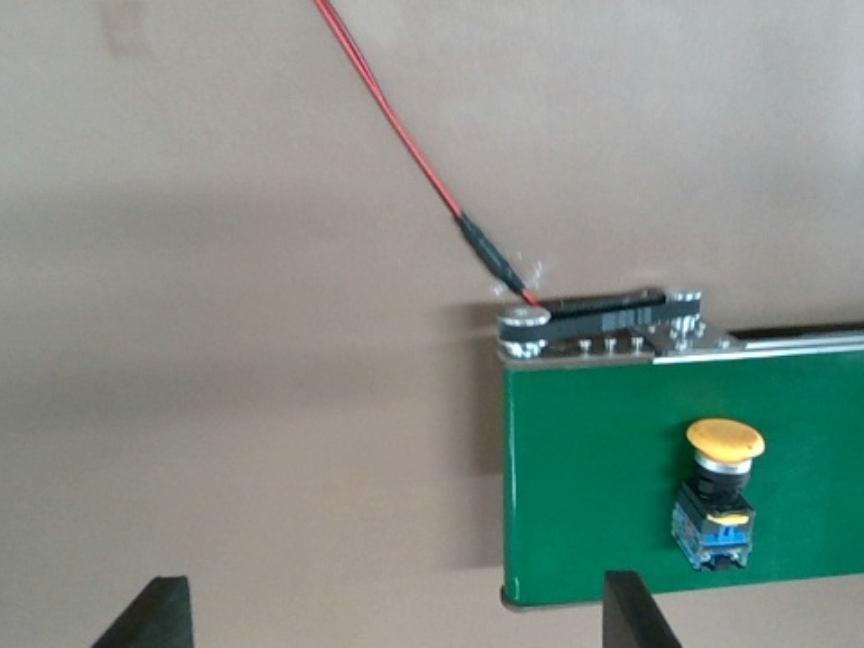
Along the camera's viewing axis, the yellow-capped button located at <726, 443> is 37.3 cm out.
